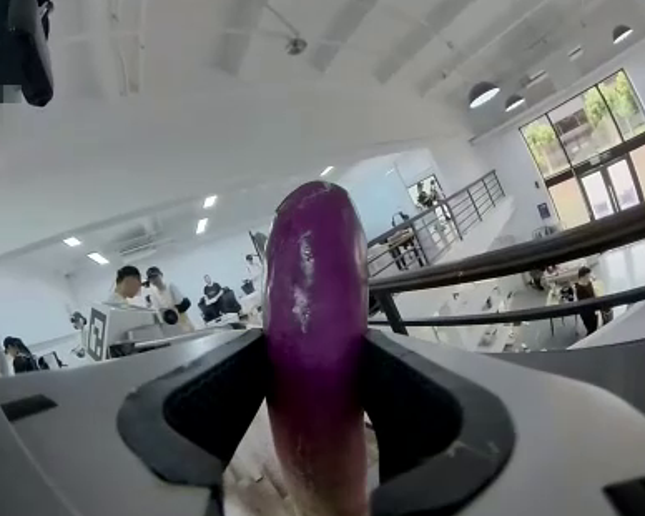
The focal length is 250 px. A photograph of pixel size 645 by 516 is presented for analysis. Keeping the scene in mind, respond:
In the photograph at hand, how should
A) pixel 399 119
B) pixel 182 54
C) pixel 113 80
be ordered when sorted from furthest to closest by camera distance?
pixel 399 119
pixel 182 54
pixel 113 80

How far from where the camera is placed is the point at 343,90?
339.0 cm

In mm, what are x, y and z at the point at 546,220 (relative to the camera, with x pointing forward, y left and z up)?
(5368, -5888, 751)

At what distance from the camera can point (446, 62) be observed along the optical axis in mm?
3707

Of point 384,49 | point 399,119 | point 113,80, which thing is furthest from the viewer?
point 399,119

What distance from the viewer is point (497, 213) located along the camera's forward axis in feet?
17.49

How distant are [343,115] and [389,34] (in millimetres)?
1468

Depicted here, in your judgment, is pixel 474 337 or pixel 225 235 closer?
pixel 474 337

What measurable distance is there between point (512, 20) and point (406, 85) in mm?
2386

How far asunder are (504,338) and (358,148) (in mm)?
4345

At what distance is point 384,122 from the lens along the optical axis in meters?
3.83

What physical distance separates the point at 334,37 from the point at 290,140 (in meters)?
1.55

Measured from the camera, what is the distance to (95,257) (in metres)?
4.74

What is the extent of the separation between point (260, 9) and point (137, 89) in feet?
4.68

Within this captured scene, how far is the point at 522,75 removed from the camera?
392.4cm

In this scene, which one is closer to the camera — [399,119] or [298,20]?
[298,20]

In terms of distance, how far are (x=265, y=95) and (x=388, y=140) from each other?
2136 mm

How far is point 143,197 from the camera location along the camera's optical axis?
1.95 metres

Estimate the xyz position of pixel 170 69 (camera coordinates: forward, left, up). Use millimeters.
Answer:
(1904, 1588, 1876)

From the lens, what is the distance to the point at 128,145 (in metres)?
1.86

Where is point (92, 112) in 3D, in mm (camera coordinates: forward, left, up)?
(1641, 2221, 1286)

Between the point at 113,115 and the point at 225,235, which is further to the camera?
the point at 225,235

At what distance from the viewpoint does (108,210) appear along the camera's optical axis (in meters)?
1.78
